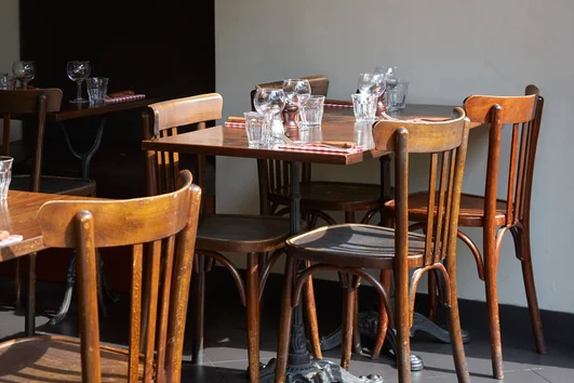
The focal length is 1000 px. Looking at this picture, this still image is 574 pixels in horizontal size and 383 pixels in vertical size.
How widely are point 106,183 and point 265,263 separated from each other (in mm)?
2052

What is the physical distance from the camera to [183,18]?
5561 millimetres

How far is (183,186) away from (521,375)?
1984 millimetres

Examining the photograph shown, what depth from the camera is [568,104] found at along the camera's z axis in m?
3.88

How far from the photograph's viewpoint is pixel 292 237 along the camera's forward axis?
3123 millimetres

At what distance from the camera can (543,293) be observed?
402cm

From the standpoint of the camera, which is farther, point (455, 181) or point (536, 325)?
point (536, 325)

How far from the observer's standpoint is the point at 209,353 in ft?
12.3

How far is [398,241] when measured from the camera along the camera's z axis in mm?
2823

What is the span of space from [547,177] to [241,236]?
1.42 metres

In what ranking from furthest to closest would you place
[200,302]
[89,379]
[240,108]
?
[240,108] → [200,302] → [89,379]

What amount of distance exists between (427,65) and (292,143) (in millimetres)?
1285

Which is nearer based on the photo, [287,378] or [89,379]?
[89,379]

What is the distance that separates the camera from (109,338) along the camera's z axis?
3883mm

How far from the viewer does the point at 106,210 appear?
5.87 ft

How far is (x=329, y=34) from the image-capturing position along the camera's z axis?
14.1 feet

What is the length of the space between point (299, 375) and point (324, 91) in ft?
4.67

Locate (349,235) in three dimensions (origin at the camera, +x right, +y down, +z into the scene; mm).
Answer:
(199, 139, 3179)

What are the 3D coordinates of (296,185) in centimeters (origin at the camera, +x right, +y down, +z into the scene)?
(3, -2, 321)

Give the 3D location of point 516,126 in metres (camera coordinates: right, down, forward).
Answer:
(0.80, -0.23, 3.49)

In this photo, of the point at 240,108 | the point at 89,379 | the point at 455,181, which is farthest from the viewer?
the point at 240,108

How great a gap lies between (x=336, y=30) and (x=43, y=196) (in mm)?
2109
